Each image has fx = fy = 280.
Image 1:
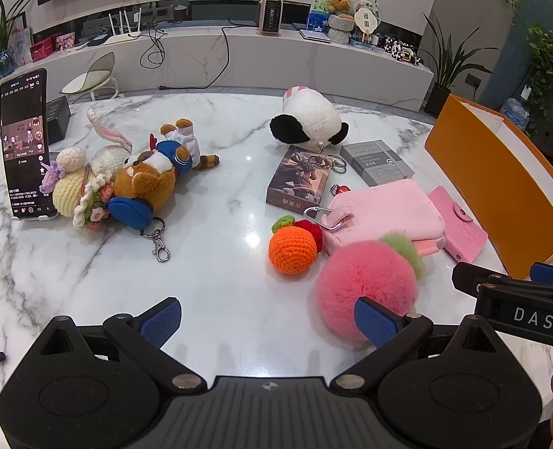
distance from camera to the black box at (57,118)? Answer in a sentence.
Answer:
The black box at (57,118) is at a depth of 31.4 cm.
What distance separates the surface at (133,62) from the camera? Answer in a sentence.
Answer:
As far as I can tell, the surface at (133,62) is 112.7 cm from the camera.
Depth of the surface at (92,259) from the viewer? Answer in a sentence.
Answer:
The surface at (92,259) is at a depth of 23.1 cm.
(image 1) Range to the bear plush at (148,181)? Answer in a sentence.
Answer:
The bear plush at (148,181) appears at a camera distance of 22.7 cm.
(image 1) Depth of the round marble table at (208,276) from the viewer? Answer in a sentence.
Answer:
The camera sees the round marble table at (208,276) at a depth of 24.0 cm.
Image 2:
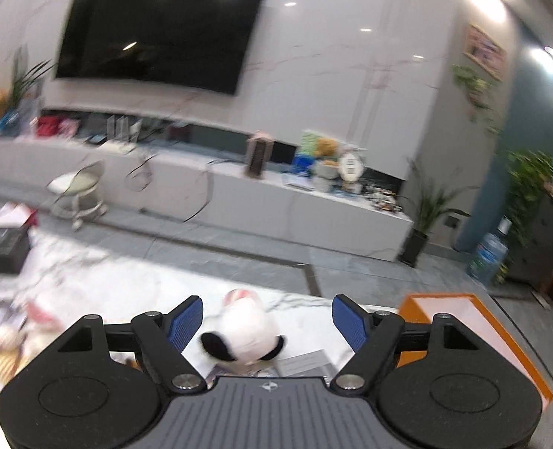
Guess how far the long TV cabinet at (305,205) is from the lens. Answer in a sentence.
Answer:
From the viewpoint of this photo, the long TV cabinet at (305,205) is 147.7 cm away.
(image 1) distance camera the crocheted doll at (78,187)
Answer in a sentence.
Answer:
The distance between the lens and the crocheted doll at (78,187) is 21.2 cm.
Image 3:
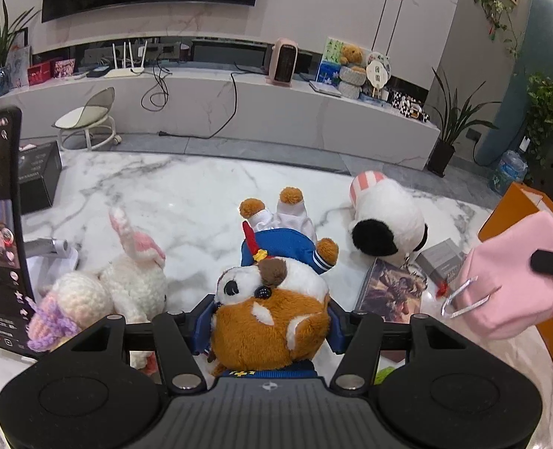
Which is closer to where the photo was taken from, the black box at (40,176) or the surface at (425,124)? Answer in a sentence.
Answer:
The nearer to the camera, of the black box at (40,176) and the surface at (425,124), is the black box at (40,176).
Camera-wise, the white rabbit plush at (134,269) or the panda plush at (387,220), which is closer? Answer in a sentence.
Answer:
Comparing the white rabbit plush at (134,269) and the panda plush at (387,220), the smaller distance from the camera belongs to the white rabbit plush.
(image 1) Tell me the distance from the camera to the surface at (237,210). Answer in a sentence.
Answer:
Along the camera's viewing axis, the surface at (237,210) is 29.3 cm out.
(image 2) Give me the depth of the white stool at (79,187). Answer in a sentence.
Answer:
The white stool at (79,187) appears at a camera distance of 106.9 cm.
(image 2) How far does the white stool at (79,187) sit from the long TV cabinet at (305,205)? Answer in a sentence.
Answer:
The vector from the long TV cabinet at (305,205) to the white stool at (79,187) has a length of 115.6 cm.
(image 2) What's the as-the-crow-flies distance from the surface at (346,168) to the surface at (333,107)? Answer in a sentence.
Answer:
The surface at (346,168) and the surface at (333,107) are 36.8 cm apart.
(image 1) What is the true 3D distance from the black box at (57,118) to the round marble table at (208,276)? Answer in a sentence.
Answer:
The 3D distance between the black box at (57,118) and the round marble table at (208,276) comes to 36.5 cm.
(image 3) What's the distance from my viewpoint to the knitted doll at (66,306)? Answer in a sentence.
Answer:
The knitted doll at (66,306) has a depth from the camera of 10.4 cm.
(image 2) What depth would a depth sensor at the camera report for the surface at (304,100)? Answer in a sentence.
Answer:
The camera sees the surface at (304,100) at a depth of 147.8 cm.
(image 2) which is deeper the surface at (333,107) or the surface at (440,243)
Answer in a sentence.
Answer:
Of the surface at (333,107) and the surface at (440,243), the more remote from the camera is the surface at (440,243).
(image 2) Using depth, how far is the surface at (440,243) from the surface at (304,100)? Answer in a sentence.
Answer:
In the real scene, the surface at (440,243) and the surface at (304,100) are separated by 156.6 cm, point to point.
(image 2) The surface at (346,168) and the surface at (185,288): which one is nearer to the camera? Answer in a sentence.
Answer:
Of the surface at (185,288) and the surface at (346,168), the one nearer the lens is the surface at (185,288).
